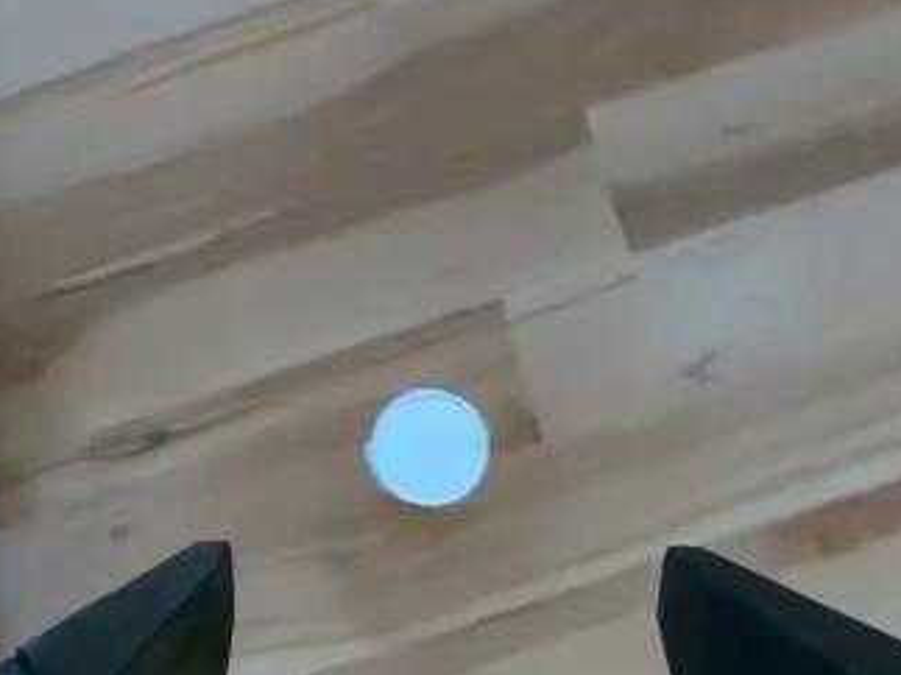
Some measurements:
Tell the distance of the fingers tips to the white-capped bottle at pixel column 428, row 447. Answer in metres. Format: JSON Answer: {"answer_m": 0.094}
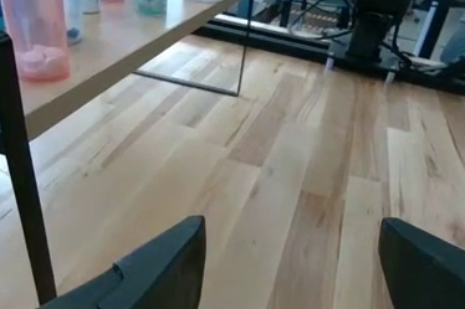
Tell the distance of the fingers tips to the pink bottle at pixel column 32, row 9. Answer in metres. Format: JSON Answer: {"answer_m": 0.144}
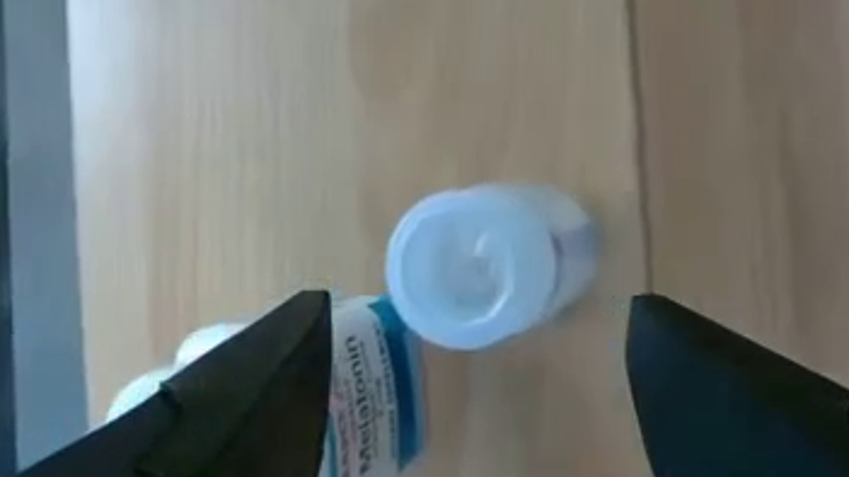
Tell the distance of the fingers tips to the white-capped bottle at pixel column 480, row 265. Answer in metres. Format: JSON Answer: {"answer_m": 0.040}
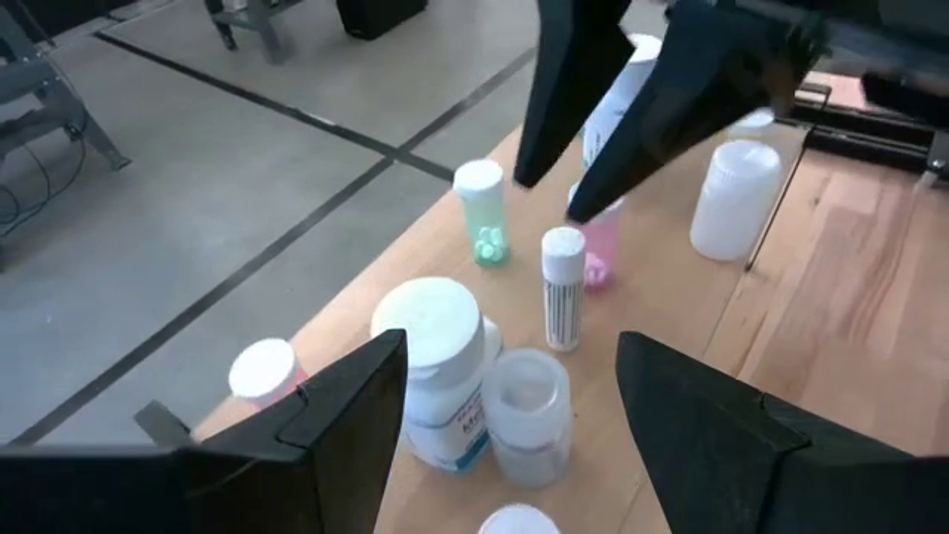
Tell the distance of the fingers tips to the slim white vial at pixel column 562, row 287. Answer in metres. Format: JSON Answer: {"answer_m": 0.104}
